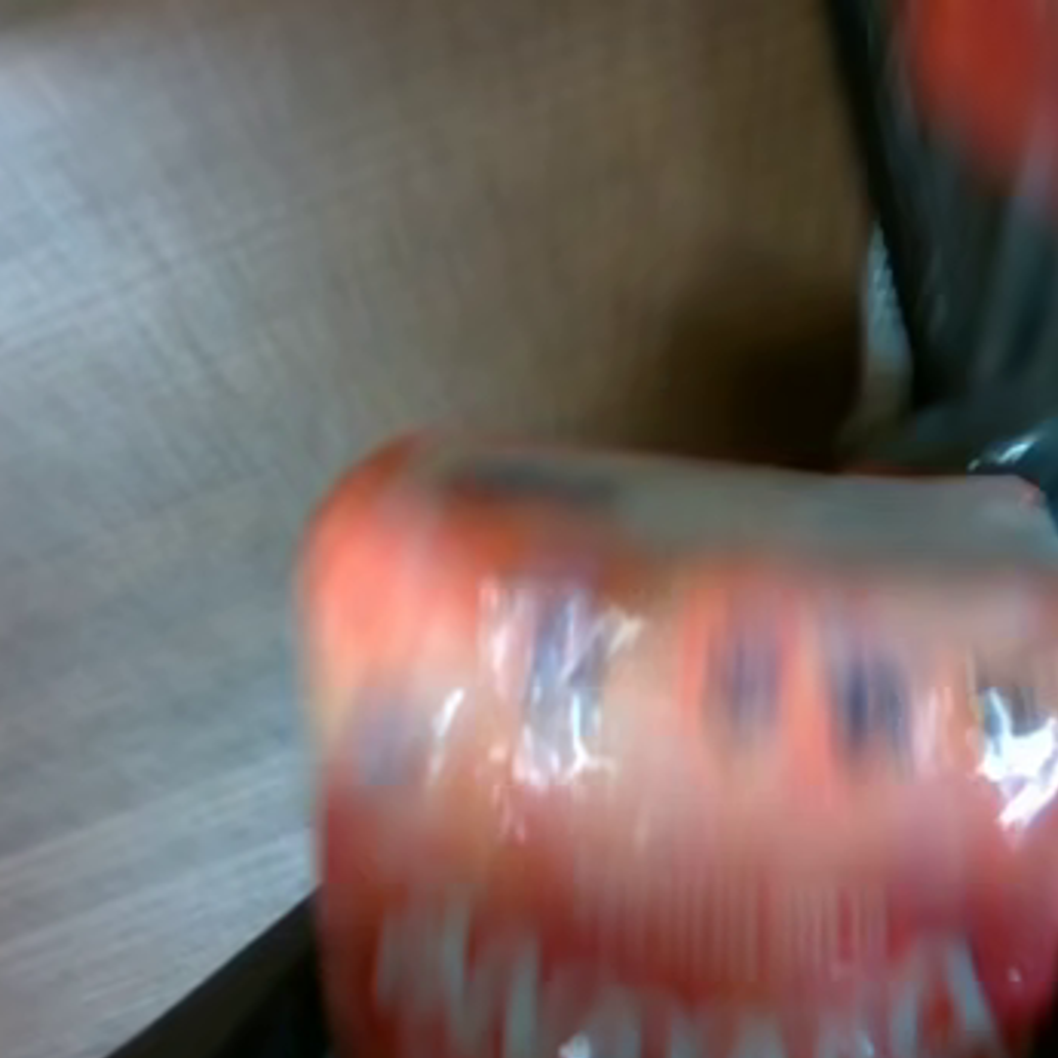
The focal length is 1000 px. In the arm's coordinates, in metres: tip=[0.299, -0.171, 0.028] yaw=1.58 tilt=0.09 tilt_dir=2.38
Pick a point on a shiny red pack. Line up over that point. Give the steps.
Shiny red pack: pixel (719, 829)
Spot straight below the gripper: (649, 696)
Gap right in the image ~ 0.002 m
Gap up in the image ~ 0.027 m, ignoring height (the point only appears below the landing spot because of the viewpoint)
Image right, in the arm's axes = (cos(yaw), sin(yaw)) = (cos(1.58), sin(1.58)) = (-0.009, 1.000)
Image up, in the arm's axes = (-sin(yaw), cos(yaw)) = (-1.000, -0.009)
Move = gap right * image right + gap up * image up = 0.002 * (-0.009, 1.000) + 0.027 * (-1.000, -0.009) = (-0.027, 0.002) m
New position = tip + move = (0.299, -0.171) + (-0.027, 0.002) = (0.272, -0.169) m
Length of the move = sqrt((-0.027)**2 + 0.002**2) = 0.027 m
Lined up before moving (within 0.02 m)? 0.027 >= 0.02, so no
